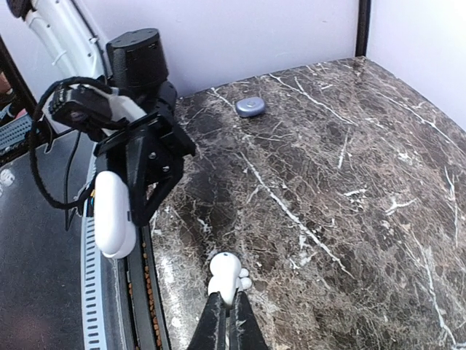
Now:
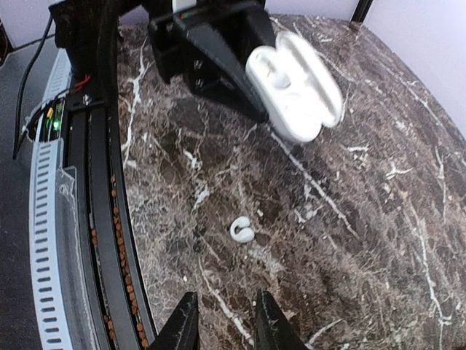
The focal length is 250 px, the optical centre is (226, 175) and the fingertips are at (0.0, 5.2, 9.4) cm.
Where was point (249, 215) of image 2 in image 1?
[250, 267]
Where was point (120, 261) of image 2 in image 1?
[149, 306]
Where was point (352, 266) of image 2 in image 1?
[346, 303]
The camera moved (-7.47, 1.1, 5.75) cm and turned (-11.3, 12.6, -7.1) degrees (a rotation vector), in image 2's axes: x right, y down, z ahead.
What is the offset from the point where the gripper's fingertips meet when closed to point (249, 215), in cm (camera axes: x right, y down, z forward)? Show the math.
Match in image 1: (250, 267)
Lens distortion: small
With the camera's turn undone = (250, 267) rotated by (11.3, -12.6, 7.1) degrees = (187, 213)
Shift in x = 187 - 249 = -62 px
Pixels from centre = 187 - 226 = -39 px
Depth = (focal length * move right - pixels from centre * move ahead) / shift = (250 * (-7.47) - (-39) * 5.75) / (-62) = (-1867.5 - (-224.25)) / (-62) = -1643.25 / (-62) = 26.5 cm
Right of the camera = (x - centre x) * depth / focal length = (249 - 226) * 26.5 / 250 = 2.4 cm
Down from the camera = (y - centre y) * depth / focal length = (215 - 175) * 26.5 / 250 = 4.2 cm
Offset = (right, down, depth) - fingertips = (2.4, 4.2, 26.5) - (0.0, 5.2, 9.4) = (2.4, -1.0, 17.1) cm
Is that point where the fingertips would close? no
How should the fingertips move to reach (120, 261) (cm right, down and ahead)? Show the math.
Match in image 1: (149, 306)
Lens distortion: too large to triangulate
Depth by eye: about 22.8 cm
Right of the camera: about -10.7 cm
Down from the camera: about 8.7 cm
Offset = (right, down, depth) - fingertips = (-10.7, 8.7, 22.8) - (0.0, 5.2, 9.4) = (-10.7, 3.5, 13.4) cm
Is that point where the fingertips would close? no
